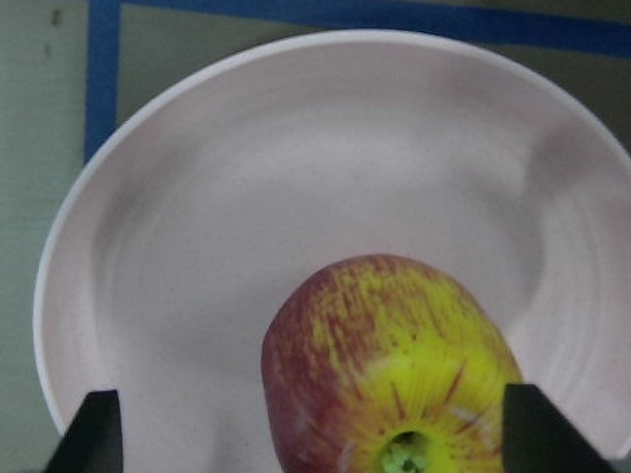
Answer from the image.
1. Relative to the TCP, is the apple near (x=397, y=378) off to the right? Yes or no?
yes
